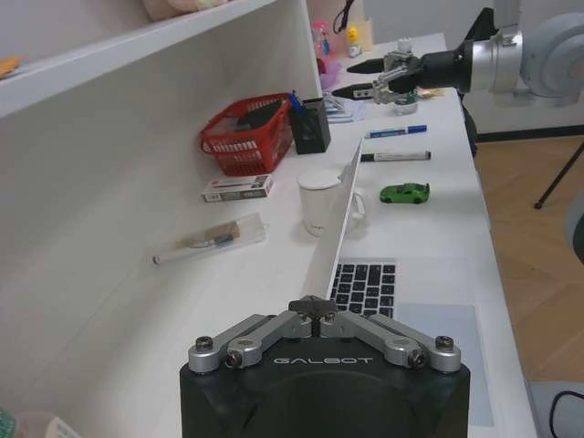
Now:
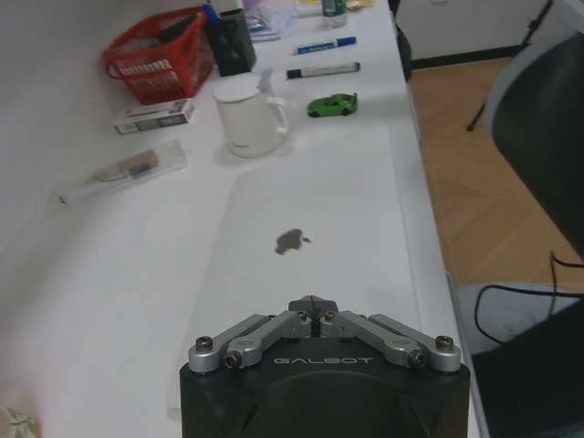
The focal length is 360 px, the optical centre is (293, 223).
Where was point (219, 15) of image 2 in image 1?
[301, 102]
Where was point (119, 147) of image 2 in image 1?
[205, 214]
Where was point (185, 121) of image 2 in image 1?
[265, 195]
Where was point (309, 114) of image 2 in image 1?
[382, 200]
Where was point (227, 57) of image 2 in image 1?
[306, 138]
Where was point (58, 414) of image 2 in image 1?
out of view
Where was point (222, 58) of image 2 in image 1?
[300, 139]
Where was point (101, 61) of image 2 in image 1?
[197, 139]
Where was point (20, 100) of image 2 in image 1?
[135, 175]
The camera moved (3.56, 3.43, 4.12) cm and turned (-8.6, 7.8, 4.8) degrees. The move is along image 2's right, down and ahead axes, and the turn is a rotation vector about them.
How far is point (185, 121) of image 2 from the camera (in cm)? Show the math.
Same point in image 1: (265, 195)
Lens distortion: small
With the camera's turn undone = (265, 195) rotated by (8.6, -7.8, -4.8) degrees = (209, 143)
Disparity in x = 209 − 185 = 24 px
Pixels from centre = 209 − 293 = -84 px
Depth = (focal length × move right − pixels from centre × move ahead) ÷ disparity = (360 × 3.56 − (-84) × 4.12) ÷ 24 = (1281.6 − (-346.08)) ÷ 24 = 1627.68 ÷ 24 = 67.8 cm
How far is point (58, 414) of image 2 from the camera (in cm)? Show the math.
Same point in image 1: out of view, so can't triangulate
Depth by eye ≈ 33.3 cm
